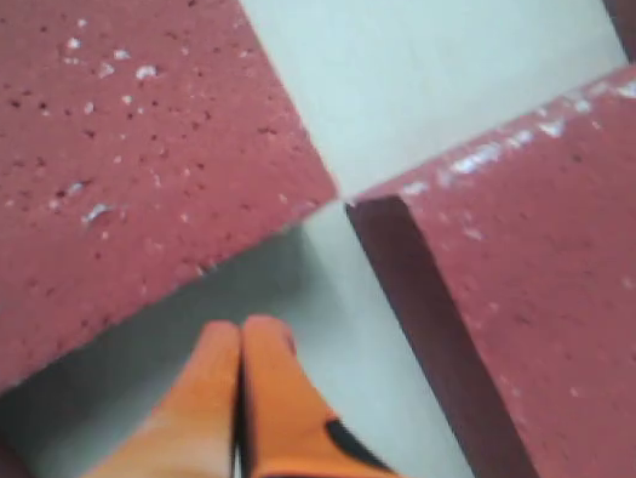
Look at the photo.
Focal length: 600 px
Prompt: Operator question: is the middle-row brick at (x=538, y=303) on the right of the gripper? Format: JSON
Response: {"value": true}

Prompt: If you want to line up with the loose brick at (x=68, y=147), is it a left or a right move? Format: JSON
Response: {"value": "left"}

